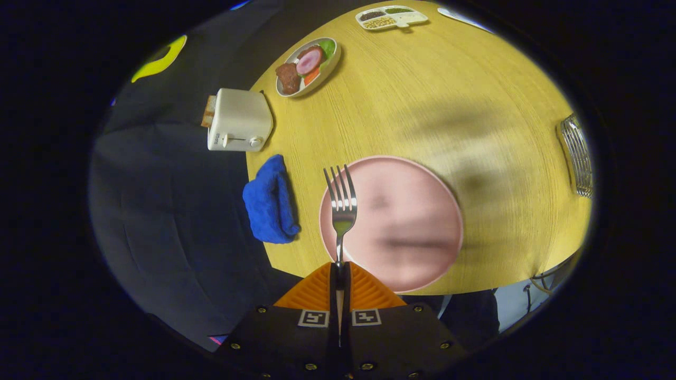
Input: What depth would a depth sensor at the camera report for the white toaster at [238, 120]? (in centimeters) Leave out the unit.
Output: 28.8
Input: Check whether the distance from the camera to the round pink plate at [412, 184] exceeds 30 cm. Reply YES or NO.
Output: NO.
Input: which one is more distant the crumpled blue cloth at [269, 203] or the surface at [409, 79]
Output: crumpled blue cloth at [269, 203]
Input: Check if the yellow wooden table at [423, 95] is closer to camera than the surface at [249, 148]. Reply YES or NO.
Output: YES.
